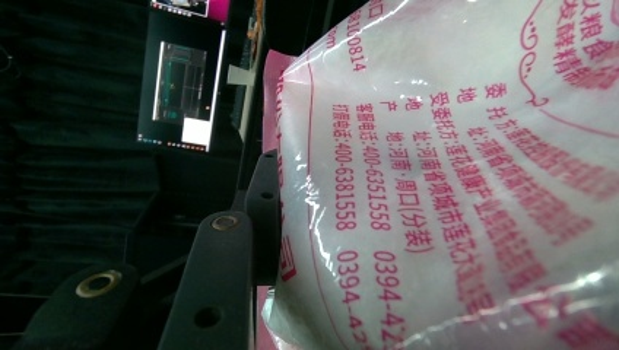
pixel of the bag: (x=451, y=146)
